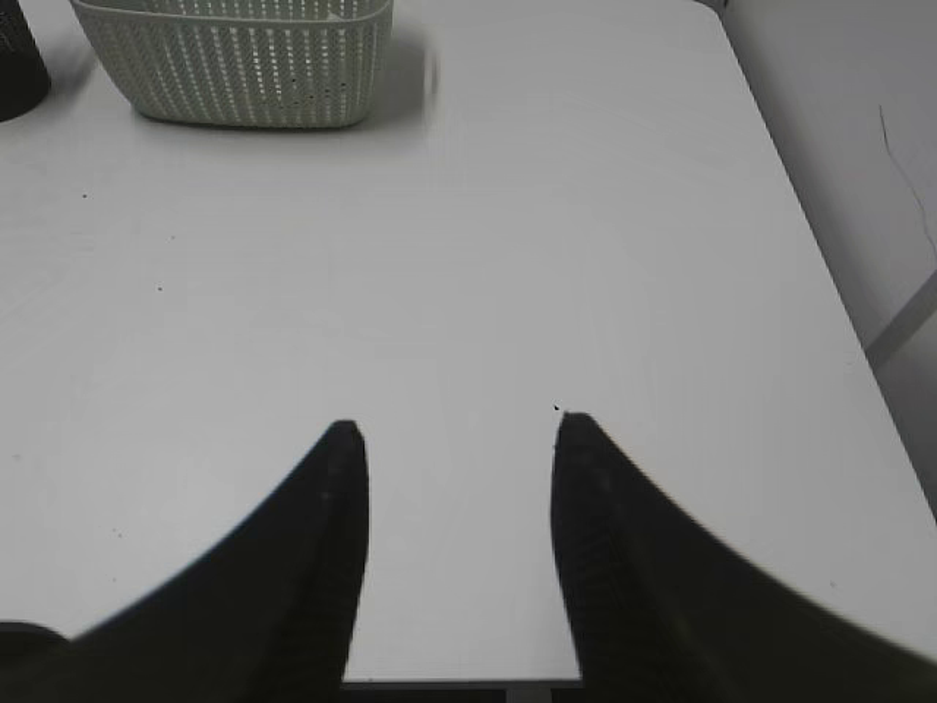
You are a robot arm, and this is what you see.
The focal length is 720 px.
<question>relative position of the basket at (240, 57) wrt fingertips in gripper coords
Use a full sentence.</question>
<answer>In the end effector's own frame, reaching the basket at (240, 57) takes a move of 133 millimetres to the left, 38 millimetres up and 389 millimetres forward.</answer>
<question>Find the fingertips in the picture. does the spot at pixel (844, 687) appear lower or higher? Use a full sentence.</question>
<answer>In the picture, the spot at pixel (844, 687) appears lower than the fingertips.</answer>
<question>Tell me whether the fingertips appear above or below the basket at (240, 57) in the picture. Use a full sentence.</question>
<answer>The fingertips appear below the basket at (240, 57) in the picture.</answer>
